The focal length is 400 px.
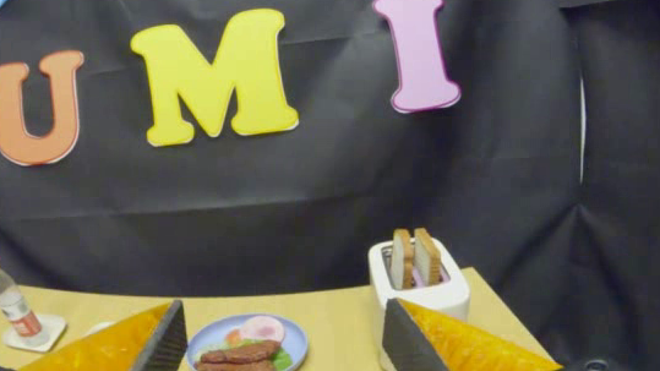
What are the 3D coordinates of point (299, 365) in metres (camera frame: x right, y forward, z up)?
(-0.037, 0.534, -0.313)

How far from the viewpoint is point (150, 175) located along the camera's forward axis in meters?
0.80

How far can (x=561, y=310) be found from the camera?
887 mm

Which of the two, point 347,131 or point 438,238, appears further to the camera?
point 438,238

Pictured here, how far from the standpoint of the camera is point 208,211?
0.82 meters

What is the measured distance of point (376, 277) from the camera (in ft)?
1.75

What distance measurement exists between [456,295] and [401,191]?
435mm

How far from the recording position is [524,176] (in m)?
0.84

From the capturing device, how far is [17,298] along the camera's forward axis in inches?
19.66

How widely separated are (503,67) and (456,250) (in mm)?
496

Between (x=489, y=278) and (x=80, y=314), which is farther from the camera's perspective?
(x=489, y=278)

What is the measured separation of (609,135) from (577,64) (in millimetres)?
206

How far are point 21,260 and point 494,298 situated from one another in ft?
3.70

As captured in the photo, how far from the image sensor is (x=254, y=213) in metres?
0.83

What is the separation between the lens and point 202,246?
83.8 cm

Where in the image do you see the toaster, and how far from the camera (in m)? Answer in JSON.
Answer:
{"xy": [419, 294], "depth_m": 0.468}

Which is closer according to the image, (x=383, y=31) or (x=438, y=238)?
(x=383, y=31)

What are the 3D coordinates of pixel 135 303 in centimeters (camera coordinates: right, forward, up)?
(-39.5, 72.4, -29.8)

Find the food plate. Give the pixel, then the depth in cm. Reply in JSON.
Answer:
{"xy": [247, 349], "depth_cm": 55.2}
